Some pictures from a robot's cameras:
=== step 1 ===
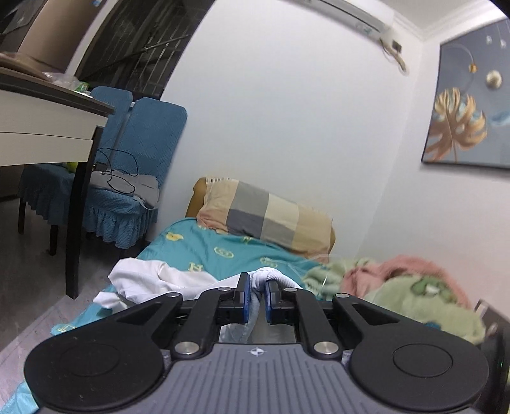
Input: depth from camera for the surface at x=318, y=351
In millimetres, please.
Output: 58
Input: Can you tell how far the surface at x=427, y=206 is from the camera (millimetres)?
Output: 1018
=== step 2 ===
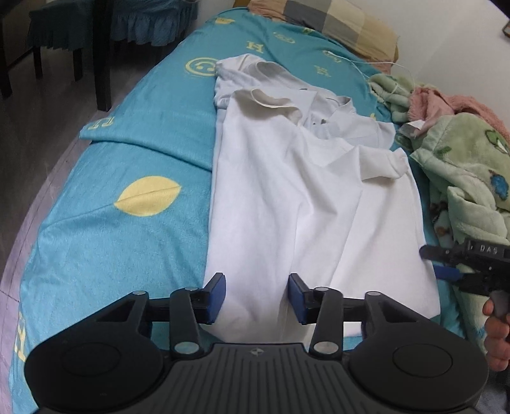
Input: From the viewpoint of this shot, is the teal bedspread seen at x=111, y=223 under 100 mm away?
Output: No
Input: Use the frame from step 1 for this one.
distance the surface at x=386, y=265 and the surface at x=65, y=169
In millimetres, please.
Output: 1462
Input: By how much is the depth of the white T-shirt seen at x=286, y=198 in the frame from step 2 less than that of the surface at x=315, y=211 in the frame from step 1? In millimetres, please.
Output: 1126
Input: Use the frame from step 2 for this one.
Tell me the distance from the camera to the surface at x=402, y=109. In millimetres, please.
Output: 574
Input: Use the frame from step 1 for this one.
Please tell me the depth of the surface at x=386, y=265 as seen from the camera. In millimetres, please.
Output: 708
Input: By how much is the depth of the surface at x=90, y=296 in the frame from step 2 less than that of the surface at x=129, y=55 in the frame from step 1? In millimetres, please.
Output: 1024
